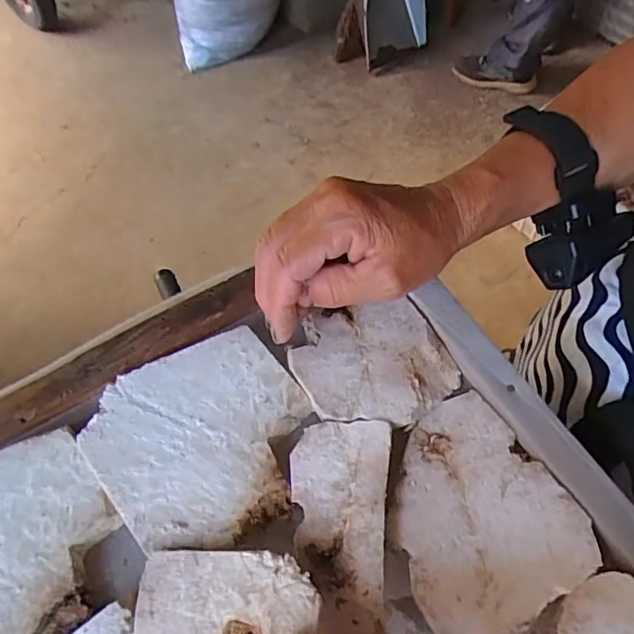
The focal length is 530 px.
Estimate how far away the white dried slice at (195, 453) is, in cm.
28.1
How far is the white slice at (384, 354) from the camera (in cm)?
30.0
